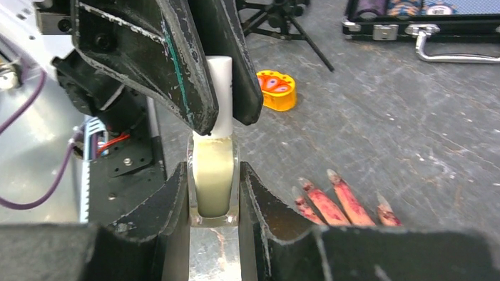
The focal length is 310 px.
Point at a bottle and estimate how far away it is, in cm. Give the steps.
Position in the image: (212, 192)
Opposite edges: (188, 141), (237, 141)
Apparent size = 237 − 188 = 49 px
Real size ≈ 2.0 cm
Distance from the camera = focal length × real size ÷ apparent size = 310 × 2.0 ÷ 49 = 12.7 cm
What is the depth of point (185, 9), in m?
0.108
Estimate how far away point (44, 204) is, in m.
0.454
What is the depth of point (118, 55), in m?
0.143
